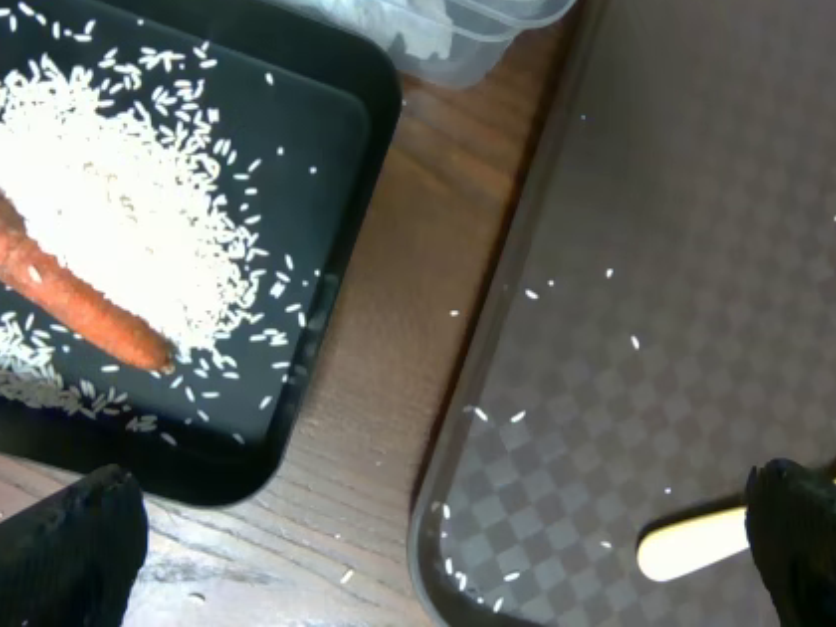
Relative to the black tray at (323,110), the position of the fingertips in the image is lower.
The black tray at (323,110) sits 224 mm from the gripper's fingertips.
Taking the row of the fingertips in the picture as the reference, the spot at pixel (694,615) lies below it.
